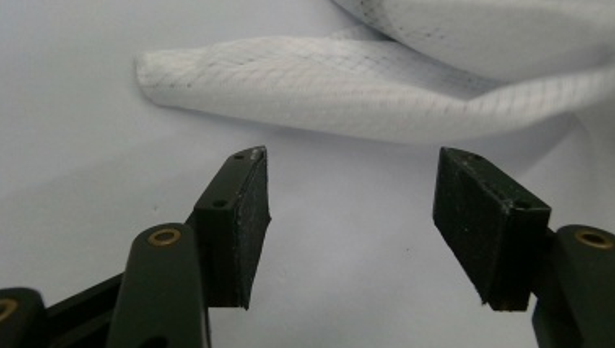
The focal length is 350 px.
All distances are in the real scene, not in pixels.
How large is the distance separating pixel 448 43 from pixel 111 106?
18.2 cm

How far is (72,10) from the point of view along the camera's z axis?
6.58 inches

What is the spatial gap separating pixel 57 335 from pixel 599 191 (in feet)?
0.98

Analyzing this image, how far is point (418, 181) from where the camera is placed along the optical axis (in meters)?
0.19

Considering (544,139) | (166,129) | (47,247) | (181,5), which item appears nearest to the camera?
(47,247)

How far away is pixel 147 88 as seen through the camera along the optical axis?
6.41 inches

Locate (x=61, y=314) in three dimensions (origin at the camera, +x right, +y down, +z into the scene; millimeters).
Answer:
(-43, 25, 63)

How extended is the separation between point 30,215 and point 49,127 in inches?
1.45

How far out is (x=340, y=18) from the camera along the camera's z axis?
0.709 feet

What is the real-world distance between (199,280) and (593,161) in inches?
11.41

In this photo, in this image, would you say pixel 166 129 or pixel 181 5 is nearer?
pixel 166 129

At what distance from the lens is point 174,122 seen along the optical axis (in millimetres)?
161

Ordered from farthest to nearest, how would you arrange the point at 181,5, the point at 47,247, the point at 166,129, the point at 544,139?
1. the point at 544,139
2. the point at 181,5
3. the point at 166,129
4. the point at 47,247

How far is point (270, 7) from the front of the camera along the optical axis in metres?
0.20

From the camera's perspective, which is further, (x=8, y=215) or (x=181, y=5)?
(x=181, y=5)

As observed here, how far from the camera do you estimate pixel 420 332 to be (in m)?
0.16

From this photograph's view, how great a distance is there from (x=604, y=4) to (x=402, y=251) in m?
0.36

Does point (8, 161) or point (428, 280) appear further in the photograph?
point (428, 280)

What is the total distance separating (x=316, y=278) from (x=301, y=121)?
0.236 ft

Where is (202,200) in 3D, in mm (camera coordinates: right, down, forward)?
(-23, 6, 77)

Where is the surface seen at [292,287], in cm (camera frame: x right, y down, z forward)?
(-0.6, 4.8, 15.0)

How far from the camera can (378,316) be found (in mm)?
156

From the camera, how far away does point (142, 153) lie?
5.98 inches
